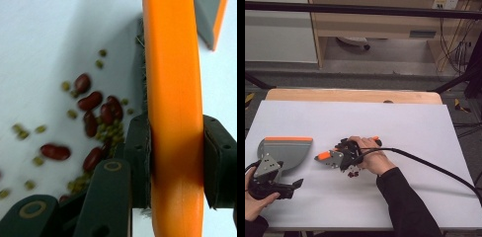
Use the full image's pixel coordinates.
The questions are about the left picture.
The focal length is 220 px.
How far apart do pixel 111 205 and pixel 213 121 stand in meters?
0.060

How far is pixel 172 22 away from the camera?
8.0cm

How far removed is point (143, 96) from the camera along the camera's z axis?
0.516 feet

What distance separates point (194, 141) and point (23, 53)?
95mm

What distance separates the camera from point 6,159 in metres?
0.115

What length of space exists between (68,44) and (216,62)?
0.499 ft

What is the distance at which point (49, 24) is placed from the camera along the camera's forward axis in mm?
124

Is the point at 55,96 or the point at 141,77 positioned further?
the point at 141,77

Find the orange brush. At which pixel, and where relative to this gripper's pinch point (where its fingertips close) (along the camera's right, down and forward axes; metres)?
(174, 99), offset (-0.006, -0.014, -0.030)

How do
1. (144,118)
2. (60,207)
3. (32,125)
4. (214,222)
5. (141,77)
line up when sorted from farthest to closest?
(214,222)
(141,77)
(32,125)
(144,118)
(60,207)

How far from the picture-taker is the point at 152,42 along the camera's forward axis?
8.1 cm

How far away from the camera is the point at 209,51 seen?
0.201 metres

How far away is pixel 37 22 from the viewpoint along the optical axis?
121 millimetres

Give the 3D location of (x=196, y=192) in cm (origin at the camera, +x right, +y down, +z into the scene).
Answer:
(3.1, 3.0, 8.1)

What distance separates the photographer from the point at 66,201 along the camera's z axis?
69 mm

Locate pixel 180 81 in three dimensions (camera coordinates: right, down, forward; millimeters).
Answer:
(24, -14, 79)

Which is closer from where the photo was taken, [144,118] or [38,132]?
[144,118]

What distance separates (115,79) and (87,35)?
3.2 cm
